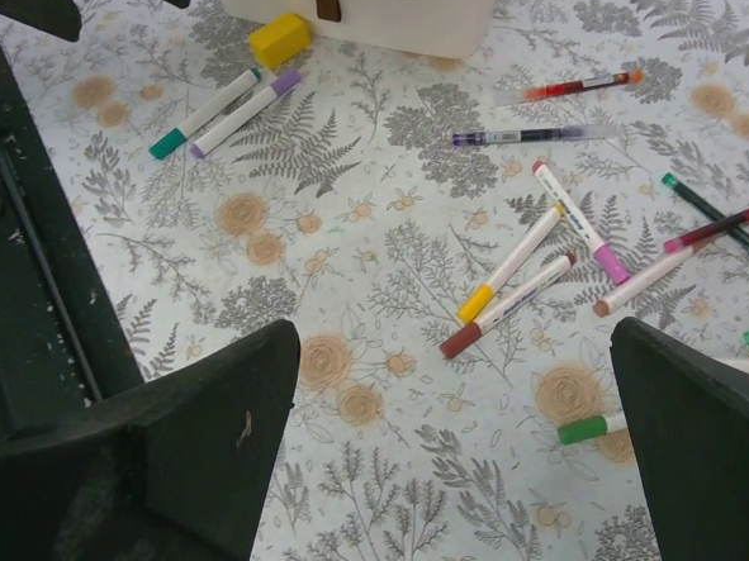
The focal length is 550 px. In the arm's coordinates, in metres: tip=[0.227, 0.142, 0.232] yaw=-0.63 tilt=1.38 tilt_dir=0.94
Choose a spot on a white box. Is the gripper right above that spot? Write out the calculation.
White box: at (387, 13)
Spot straight below the gripper: (465, 467)
Offset right in the picture: about -0.066 m
Offset up in the picture: about 0.374 m
Picture right, in the arm's axes = (cos(yaw), sin(yaw)) = (cos(-0.63), sin(-0.63)) = (0.808, -0.589)
Picture up, in the arm's axes = (-sin(yaw), cos(yaw)) = (0.589, 0.808)
Move = offset right * picture right + offset up * picture up = -0.066 * (0.808, -0.589) + 0.374 * (0.589, 0.808) = (0.167, 0.341) m
Target = tip + move = (0.227, 0.142) + (0.167, 0.341) = (0.394, 0.483) m
Distance to move = sqrt(0.167^2 + 0.341^2) = 0.380 m
Lined up (within 0.02 m)? 0.380 >= 0.02, so no
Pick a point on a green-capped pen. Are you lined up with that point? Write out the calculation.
Green-capped pen: at (674, 184)
Spot straight below the gripper: (465, 467)
Offset right in the picture: about 0.174 m
Offset up in the picture: about 0.220 m
Picture right, in the arm's axes = (cos(yaw), sin(yaw)) = (cos(-0.63), sin(-0.63)) = (0.808, -0.589)
Picture up, in the arm's axes = (-sin(yaw), cos(yaw)) = (0.589, 0.808)
Move = offset right * picture right + offset up * picture up = 0.174 * (0.808, -0.589) + 0.220 * (0.589, 0.808) = (0.270, 0.075) m
Target = tip + move = (0.227, 0.142) + (0.270, 0.075) = (0.497, 0.217) m
Distance to move = sqrt(0.270^2 + 0.075^2) = 0.280 m
Lined up (within 0.02 m)? 0.280 >= 0.02, so no
